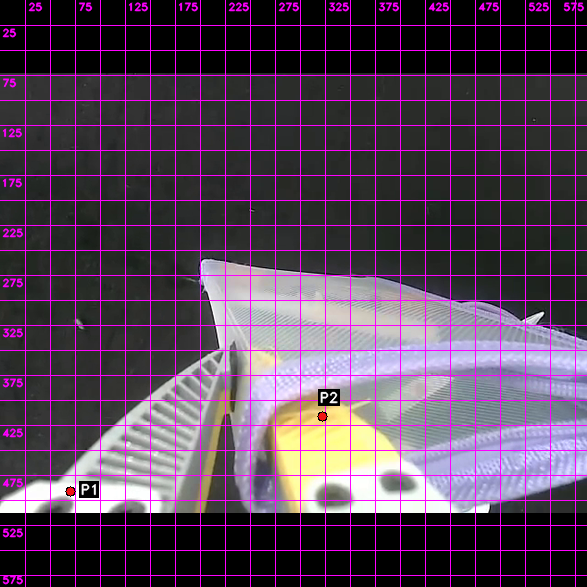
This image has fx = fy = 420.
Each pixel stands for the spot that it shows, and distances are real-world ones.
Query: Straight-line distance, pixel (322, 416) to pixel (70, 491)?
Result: 2.1 inches.
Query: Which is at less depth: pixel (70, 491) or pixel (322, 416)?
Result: Pixel (70, 491).
